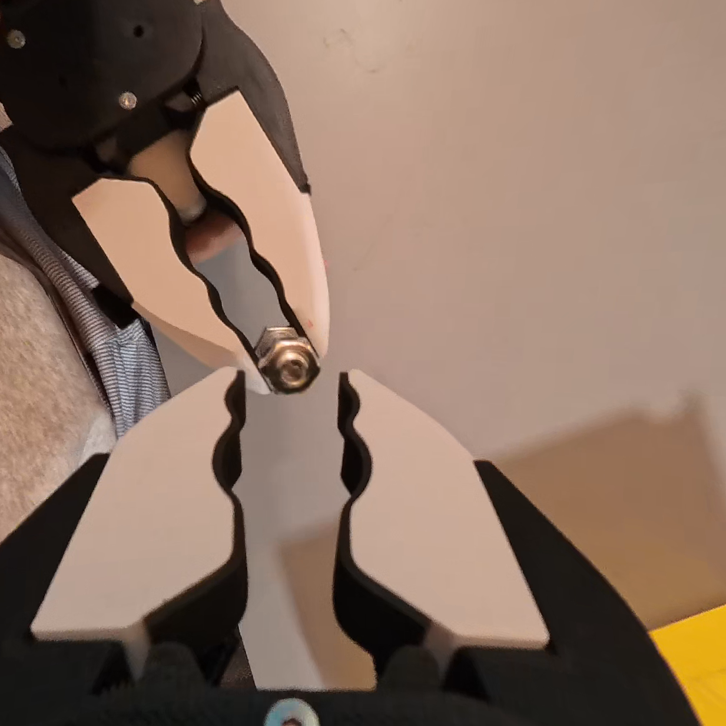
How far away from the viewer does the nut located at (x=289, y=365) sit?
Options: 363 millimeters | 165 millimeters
165 millimeters
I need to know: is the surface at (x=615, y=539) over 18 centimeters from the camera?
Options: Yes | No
Yes
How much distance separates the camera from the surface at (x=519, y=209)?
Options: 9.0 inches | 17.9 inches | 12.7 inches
12.7 inches
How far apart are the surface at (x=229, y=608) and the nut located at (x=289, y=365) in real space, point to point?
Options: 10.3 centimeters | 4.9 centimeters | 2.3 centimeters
10.3 centimeters
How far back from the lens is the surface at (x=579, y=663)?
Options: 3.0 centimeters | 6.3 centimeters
6.3 centimeters
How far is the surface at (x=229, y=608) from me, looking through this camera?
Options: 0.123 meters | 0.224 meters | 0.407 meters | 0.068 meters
0.068 meters
